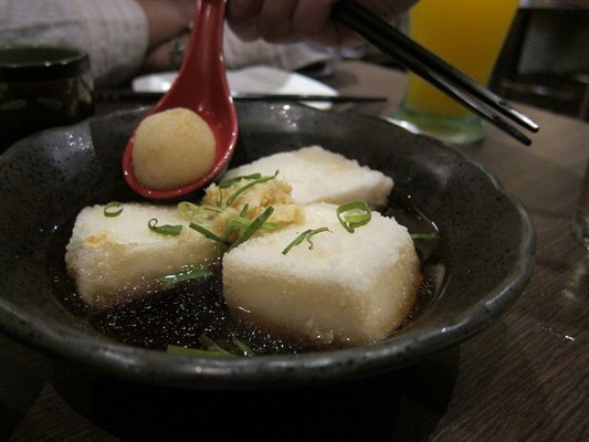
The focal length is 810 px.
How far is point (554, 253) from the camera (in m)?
0.357
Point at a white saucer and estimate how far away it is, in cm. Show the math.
Pixel: (249, 84)
Edge pixels: (134, 80), (335, 91)
Size in pixels = sqrt((335 - 134)**2 + (91 - 80)**2) = 201 px
Real size ~ 13.8 cm
Depth = focal length * real size / size in pixels = 810 * 13.8 / 201 = 55.6 cm
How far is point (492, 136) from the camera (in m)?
0.497
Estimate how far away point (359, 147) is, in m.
0.402
